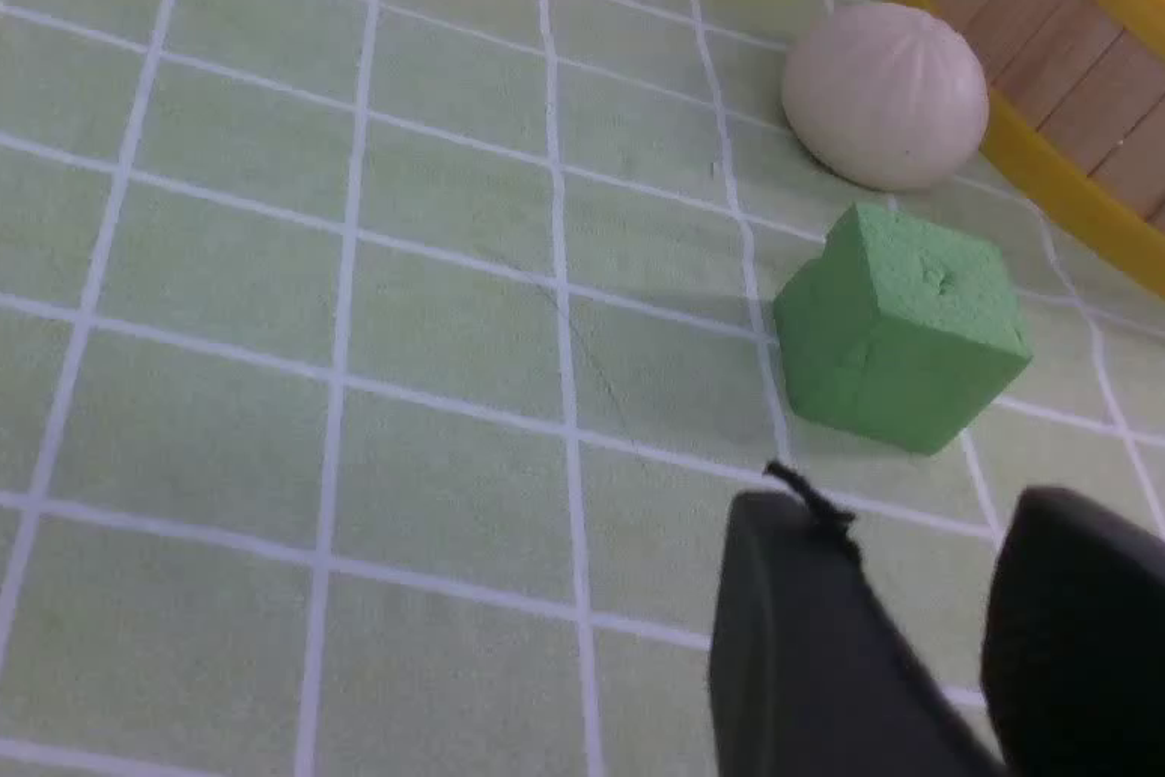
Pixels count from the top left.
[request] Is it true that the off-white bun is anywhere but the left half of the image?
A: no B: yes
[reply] B: yes
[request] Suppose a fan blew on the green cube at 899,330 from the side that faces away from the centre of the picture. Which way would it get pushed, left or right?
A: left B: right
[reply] A: left
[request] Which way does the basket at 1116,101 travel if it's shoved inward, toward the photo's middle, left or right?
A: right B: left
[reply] B: left
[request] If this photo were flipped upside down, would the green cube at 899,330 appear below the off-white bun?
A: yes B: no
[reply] B: no
